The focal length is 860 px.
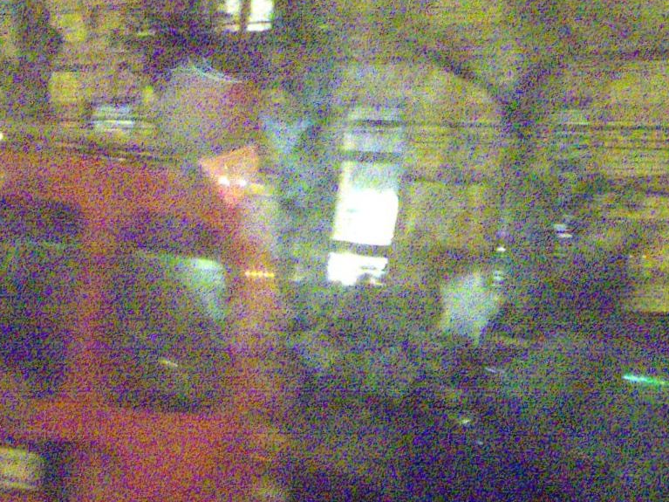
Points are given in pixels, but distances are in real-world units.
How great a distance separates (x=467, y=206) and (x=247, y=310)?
9.45 meters

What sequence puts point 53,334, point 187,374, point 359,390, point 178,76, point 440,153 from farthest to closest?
point 440,153, point 359,390, point 187,374, point 178,76, point 53,334

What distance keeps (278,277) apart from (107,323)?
53 cm

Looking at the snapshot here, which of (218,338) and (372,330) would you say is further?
(372,330)

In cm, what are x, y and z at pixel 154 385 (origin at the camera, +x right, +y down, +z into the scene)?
(-61, 44, 288)

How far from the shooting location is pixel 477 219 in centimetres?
1168

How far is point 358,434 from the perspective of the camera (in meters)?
7.44

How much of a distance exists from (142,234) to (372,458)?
514cm

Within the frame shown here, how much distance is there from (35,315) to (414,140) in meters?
9.94

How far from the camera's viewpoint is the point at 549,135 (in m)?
8.41

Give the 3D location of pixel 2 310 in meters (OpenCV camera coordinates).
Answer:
(-0.96, 0.16, 2.38)

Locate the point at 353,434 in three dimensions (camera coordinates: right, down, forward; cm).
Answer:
(16, 153, 749)

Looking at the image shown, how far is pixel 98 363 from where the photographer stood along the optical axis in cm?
241

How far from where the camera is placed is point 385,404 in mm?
7497

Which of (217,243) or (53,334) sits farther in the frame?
(217,243)

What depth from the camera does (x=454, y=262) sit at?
38.5ft

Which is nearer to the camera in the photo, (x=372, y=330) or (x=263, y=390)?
(x=263, y=390)

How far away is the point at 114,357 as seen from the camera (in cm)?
244

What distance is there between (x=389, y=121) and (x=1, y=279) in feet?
34.0

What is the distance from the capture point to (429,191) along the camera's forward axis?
11.9m

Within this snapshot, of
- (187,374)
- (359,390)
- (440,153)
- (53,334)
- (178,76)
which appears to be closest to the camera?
(53,334)

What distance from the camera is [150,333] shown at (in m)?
2.72

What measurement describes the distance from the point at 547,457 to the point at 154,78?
68.9 inches
